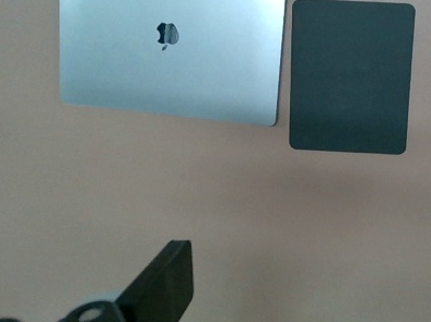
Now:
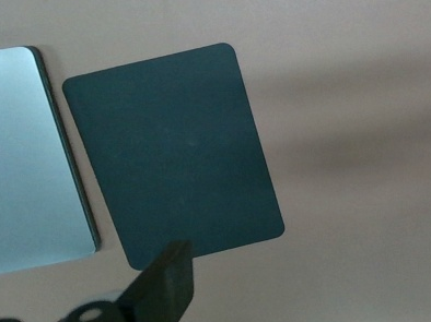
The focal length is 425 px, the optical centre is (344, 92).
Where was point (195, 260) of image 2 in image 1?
[335, 154]
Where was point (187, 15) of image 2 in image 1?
out of view
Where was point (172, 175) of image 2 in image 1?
[342, 86]
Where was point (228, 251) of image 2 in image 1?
[360, 154]
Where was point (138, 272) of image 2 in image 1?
[293, 150]
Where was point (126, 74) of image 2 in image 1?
[337, 7]
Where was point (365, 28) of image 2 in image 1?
out of view
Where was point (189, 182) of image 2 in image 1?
[352, 95]
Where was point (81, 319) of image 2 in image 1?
on the gripper
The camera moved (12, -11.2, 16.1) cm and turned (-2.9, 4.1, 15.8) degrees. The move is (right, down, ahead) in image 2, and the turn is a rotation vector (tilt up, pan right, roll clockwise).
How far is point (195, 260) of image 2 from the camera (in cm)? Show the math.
In image 1: (335, 154)
Lens distortion: small
Without the rotation = (335, 154) rotated by (2.9, -4.1, -15.8) degrees = (319, 137)
Disparity in x = 319 - 195 = 124 px
Pixels from centre = 319 - 344 = -25 px
Depth = (focal length * move right - pixels from centre * move ahead) / disparity = (425 * 12 - (-25) * 16.1) / 124 = (5100 - (-402.5)) / 124 = 5502.5 / 124 = 44.4 cm
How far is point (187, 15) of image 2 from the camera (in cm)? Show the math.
In image 1: out of view, so can't triangulate
Estimated depth ≈ 38.8 cm
